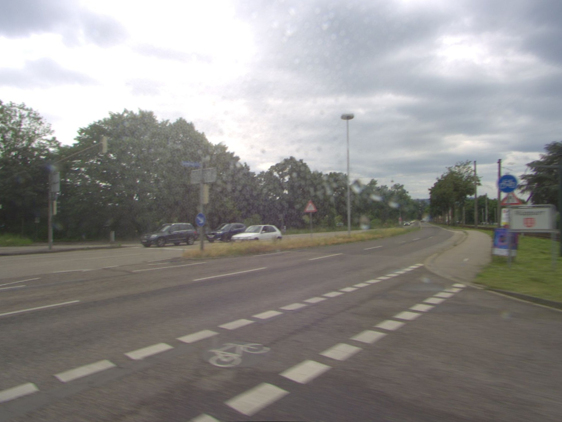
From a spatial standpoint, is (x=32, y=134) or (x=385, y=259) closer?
(x=385, y=259)

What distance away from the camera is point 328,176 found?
6719 centimetres

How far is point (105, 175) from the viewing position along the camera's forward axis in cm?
3290

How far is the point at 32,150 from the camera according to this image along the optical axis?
127 ft

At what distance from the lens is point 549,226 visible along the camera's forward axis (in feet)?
31.1

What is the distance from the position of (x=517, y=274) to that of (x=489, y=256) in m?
5.47

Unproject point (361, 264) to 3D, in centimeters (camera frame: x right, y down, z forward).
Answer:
(265, 172, 1155)

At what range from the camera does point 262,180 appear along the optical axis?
214ft

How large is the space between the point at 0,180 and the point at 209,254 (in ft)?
101

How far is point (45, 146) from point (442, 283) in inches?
1746

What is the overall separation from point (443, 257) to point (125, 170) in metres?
29.8

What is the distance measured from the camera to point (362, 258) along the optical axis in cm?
1359

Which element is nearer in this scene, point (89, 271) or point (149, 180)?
point (89, 271)

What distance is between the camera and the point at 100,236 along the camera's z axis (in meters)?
36.9

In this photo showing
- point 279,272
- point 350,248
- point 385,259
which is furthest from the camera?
point 350,248

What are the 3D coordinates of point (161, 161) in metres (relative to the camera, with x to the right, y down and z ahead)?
(-12.74, -4.99, 36.14)

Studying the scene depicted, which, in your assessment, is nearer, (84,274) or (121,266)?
(84,274)

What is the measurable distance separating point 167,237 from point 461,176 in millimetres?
71835

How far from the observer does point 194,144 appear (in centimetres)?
4063

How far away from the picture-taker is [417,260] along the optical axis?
1264 cm

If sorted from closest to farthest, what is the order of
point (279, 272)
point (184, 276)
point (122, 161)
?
point (184, 276), point (279, 272), point (122, 161)

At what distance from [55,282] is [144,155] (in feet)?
97.8

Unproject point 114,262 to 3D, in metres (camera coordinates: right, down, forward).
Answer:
(-6.08, 1.82, 12.31)
